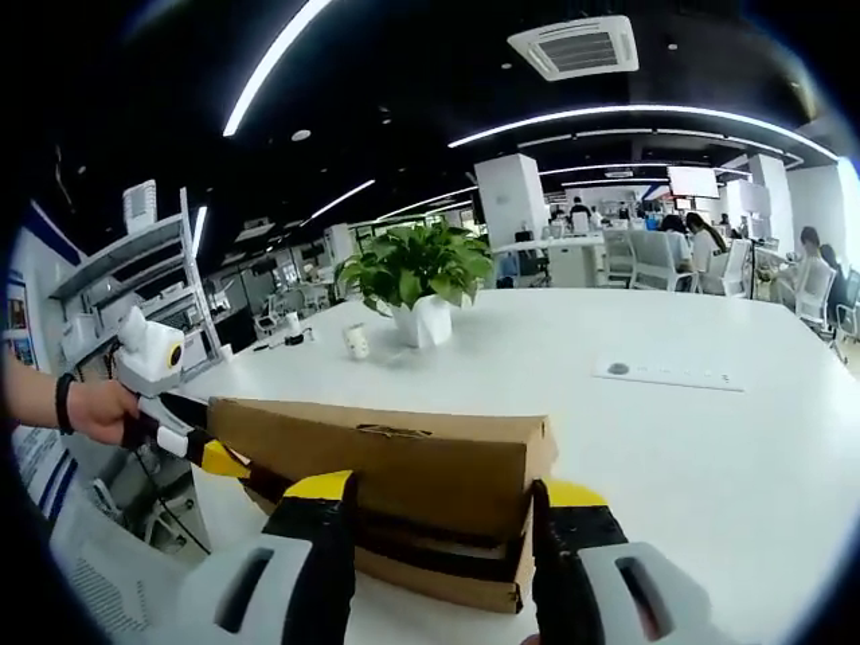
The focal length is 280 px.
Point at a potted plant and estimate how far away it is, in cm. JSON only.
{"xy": [419, 269], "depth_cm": 61.8}
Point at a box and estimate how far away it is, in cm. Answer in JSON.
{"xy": [446, 480], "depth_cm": 9.8}
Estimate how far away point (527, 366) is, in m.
0.514
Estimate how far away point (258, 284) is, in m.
5.381
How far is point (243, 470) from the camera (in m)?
0.181
